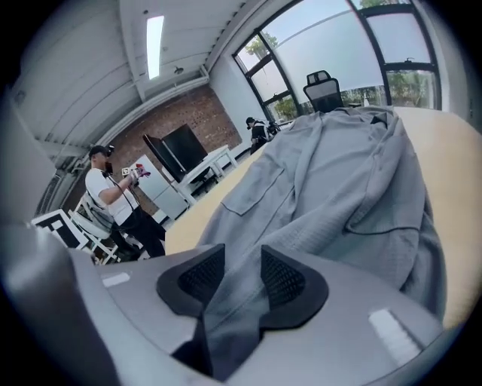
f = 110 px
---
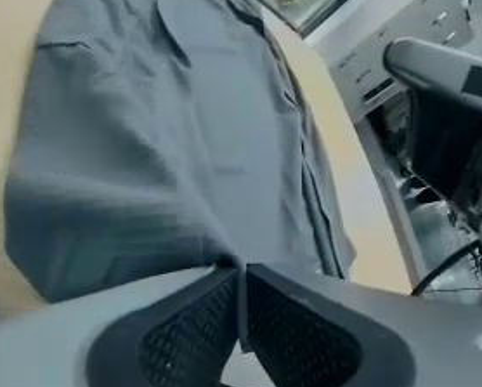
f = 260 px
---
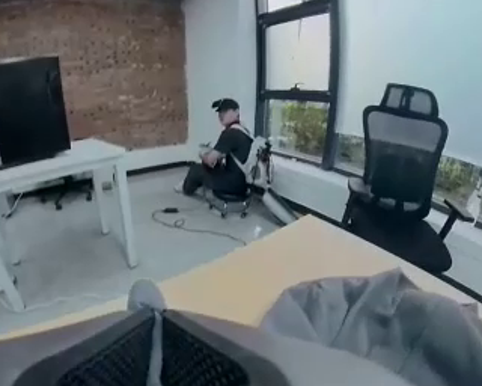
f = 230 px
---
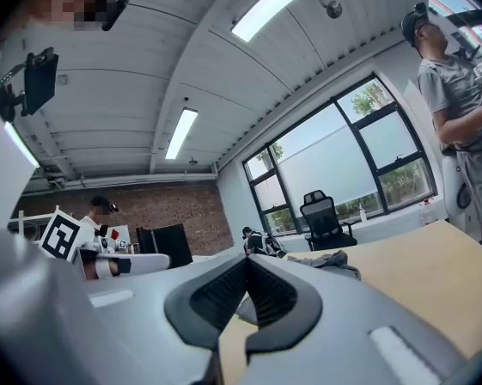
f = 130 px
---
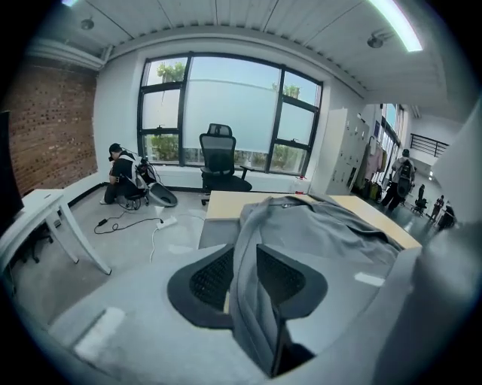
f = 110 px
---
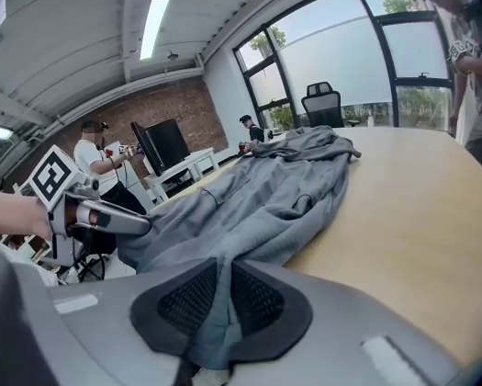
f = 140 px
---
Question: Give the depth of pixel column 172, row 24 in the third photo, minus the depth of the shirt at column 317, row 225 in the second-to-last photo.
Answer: 2.31 m

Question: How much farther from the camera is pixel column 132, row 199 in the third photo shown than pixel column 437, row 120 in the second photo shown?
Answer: 1.98 m

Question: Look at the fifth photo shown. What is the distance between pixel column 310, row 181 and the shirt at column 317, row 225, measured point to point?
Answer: ~2.14 m

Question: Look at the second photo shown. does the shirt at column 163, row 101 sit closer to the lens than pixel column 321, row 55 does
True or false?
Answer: true

